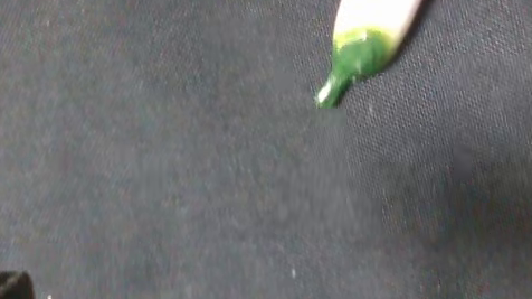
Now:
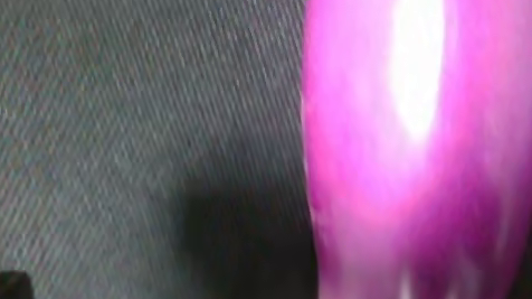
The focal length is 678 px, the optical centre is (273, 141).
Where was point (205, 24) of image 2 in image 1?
out of view
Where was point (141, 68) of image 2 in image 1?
out of view
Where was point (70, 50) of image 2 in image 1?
out of view
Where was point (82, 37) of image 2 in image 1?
out of view
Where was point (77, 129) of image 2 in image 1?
out of view
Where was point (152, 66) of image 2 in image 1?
out of view
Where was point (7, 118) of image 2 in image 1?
out of view
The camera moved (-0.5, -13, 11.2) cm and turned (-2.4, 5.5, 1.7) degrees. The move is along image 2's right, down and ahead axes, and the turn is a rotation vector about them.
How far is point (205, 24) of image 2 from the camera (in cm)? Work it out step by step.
In image 1: out of view, so can't triangulate
Depth ≈ 16.8 cm
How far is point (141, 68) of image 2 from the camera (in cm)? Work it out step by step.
In image 1: out of view, so can't triangulate
Depth ≈ 17.2 cm
